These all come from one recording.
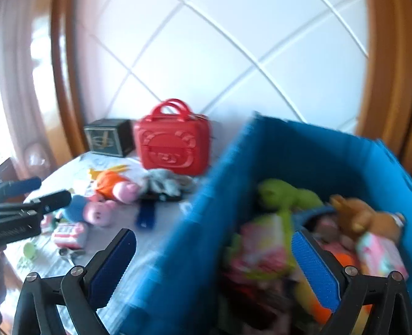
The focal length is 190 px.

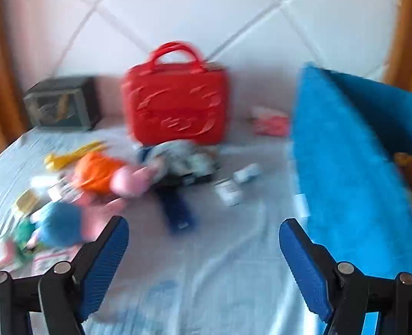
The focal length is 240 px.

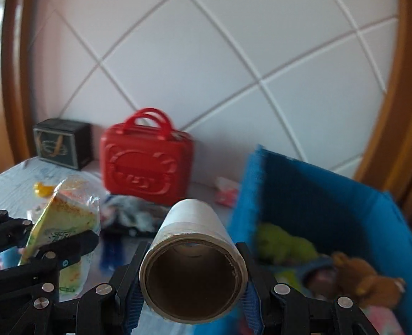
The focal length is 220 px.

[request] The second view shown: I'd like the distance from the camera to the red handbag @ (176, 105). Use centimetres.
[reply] 60.5
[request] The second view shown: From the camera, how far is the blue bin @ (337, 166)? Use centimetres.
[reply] 30.5
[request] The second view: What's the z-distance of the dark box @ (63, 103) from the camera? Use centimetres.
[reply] 68.3
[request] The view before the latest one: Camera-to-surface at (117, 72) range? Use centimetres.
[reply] 74.4
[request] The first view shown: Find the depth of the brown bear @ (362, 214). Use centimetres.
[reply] 25.1
